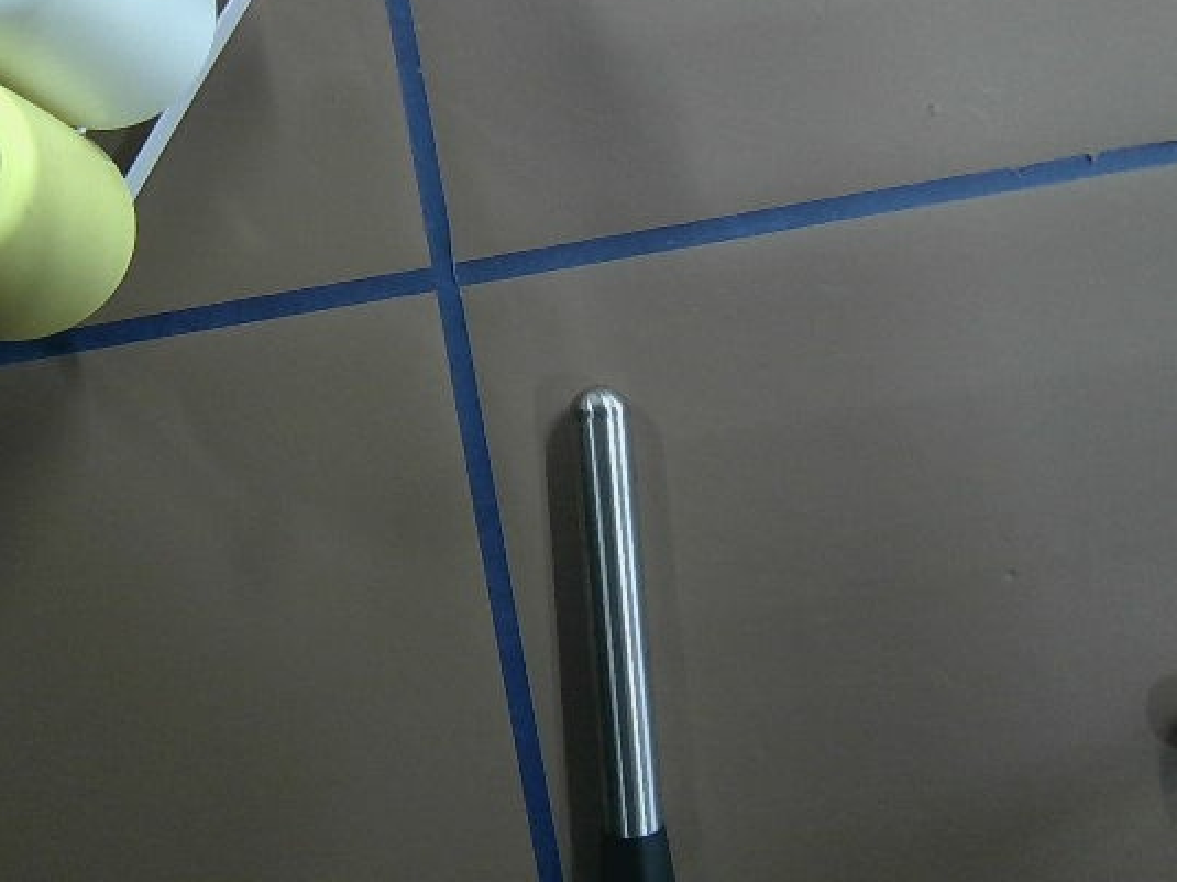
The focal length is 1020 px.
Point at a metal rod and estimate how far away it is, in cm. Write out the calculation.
Location: (617, 590)
Opposite edges: (601, 387), (635, 837)
Size in pixels = √((635 − 601)² + (837 − 387)²) = 451 px
Actual size ≈ 17.4 cm
Distance from the camera = focal length × actual size ÷ size in pixels = 1020 × 17.4 ÷ 451 = 39.4 cm
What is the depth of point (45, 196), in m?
0.272
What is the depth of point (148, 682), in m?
0.414
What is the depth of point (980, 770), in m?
0.416
